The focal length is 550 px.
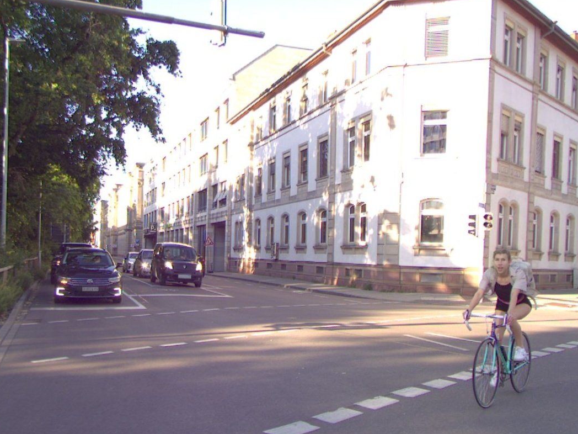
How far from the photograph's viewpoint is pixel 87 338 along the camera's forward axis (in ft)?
28.1

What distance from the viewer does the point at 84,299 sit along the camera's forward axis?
47.5ft

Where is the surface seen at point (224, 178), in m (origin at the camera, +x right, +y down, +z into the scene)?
(-5.78, -3.24, 48.20)

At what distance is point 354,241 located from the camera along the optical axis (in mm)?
27104

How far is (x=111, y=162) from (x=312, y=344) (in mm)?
26157

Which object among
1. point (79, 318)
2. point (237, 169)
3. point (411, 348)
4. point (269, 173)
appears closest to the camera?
point (411, 348)

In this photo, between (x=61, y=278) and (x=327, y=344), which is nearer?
(x=327, y=344)

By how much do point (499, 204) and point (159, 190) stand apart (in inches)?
2375

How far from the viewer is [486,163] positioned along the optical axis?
2367 centimetres

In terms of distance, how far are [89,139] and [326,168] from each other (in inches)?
506

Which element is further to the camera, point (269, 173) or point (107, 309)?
point (269, 173)

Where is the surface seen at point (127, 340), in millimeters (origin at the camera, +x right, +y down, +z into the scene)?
(-2558, 1891, 8342)

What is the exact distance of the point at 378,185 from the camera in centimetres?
2516

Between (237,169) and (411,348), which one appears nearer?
(411,348)

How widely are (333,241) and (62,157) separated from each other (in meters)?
14.5

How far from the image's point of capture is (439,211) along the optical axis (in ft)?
79.2

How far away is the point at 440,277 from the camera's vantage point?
23.8m

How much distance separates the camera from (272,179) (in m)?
38.2

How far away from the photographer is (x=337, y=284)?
1053 inches

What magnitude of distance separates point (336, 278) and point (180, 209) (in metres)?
40.0

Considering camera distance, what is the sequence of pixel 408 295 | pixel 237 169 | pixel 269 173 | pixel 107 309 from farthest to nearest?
pixel 237 169, pixel 269 173, pixel 408 295, pixel 107 309

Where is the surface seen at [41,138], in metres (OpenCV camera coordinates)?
(-14.37, -4.45, 30.46)

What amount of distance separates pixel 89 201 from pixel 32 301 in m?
46.3
